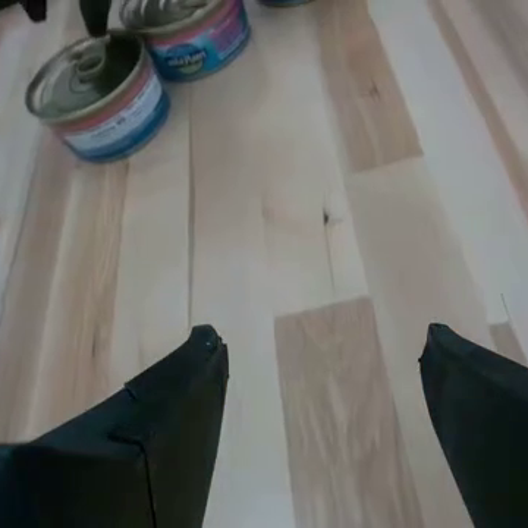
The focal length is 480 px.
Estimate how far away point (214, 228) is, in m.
0.26
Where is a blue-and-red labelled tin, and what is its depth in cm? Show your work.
Location: (96, 96)
Endpoints: (60, 139), (146, 52)
Span in the image = √((146 - 60)² + (139 - 52)²) = 122 px
Real span ≈ 7.7 cm
Depth = focal length · real span / span in the image = 480 · 7.7 / 122 = 30.3 cm
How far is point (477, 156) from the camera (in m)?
0.24
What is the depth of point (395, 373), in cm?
19.6
